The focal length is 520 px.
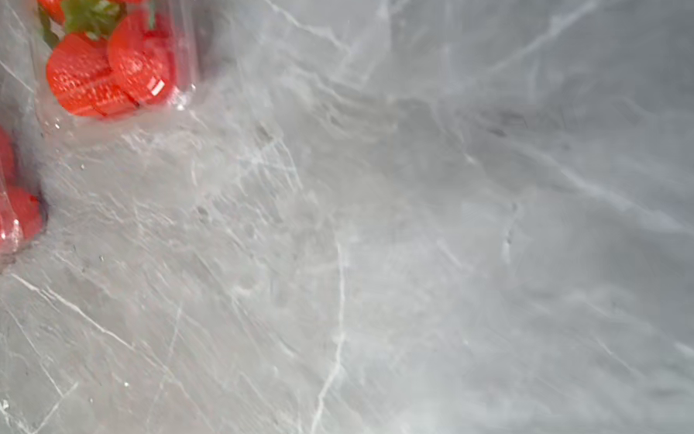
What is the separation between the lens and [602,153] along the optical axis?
179 millimetres

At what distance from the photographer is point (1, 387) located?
0.357 meters

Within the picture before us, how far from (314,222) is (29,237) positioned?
0.201 metres

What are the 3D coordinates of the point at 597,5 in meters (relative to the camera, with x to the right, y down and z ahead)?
(0.080, -0.062, 0.182)

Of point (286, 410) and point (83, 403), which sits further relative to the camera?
point (83, 403)

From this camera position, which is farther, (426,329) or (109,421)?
(109,421)

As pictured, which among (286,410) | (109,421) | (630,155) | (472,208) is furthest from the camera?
(109,421)

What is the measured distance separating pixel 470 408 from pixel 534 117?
102 millimetres

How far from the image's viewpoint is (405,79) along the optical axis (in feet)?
0.697

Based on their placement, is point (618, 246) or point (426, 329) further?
point (426, 329)

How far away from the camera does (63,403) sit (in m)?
0.320

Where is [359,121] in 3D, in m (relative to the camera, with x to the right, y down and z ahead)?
(0.004, -0.036, 0.222)

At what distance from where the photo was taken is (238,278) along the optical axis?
9.87 inches

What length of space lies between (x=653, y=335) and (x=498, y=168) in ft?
0.238

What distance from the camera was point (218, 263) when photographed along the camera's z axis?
257 mm

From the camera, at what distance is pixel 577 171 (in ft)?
0.600

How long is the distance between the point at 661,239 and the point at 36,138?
0.341 metres

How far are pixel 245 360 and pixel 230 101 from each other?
0.382ft

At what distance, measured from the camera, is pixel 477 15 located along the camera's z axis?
0.200m

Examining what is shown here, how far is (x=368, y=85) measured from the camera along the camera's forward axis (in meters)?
0.220

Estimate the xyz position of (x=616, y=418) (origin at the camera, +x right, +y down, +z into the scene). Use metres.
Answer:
(0.091, 0.064, 0.174)

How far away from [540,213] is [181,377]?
0.638 feet

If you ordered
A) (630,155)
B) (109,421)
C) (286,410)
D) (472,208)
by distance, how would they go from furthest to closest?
(109,421) > (286,410) > (472,208) > (630,155)
